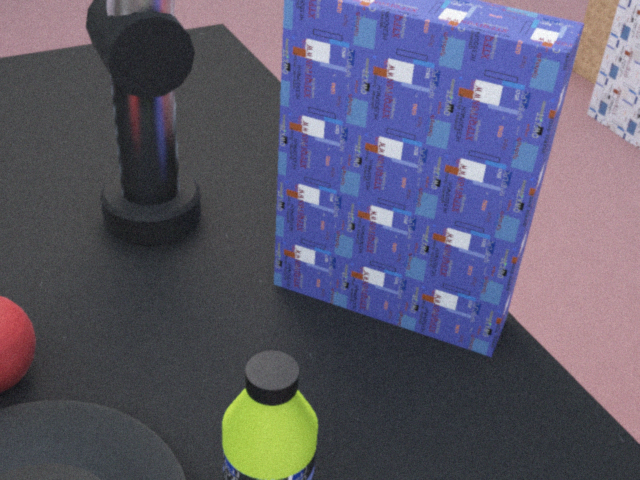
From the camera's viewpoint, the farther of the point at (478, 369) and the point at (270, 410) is the point at (478, 369).
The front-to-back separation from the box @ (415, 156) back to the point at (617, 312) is 150.8 centimeters.
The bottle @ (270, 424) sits 47.8 centimeters from the camera.
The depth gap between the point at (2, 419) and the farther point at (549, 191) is 194.7 centimeters.
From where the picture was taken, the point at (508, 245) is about 64.0 centimeters away.
